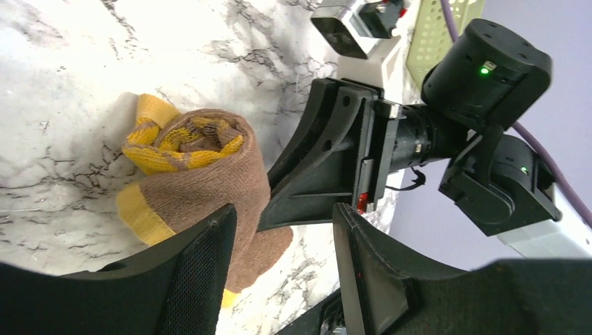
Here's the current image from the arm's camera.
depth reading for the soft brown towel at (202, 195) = 15.9 cm
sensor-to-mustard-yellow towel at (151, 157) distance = 15.3 cm
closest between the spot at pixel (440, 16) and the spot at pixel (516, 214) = the spot at pixel (516, 214)
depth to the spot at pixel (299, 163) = 21.9 cm
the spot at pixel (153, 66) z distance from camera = 17.5 cm
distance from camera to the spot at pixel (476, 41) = 20.4 cm
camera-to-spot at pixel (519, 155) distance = 25.5 cm
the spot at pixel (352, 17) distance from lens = 19.4 cm
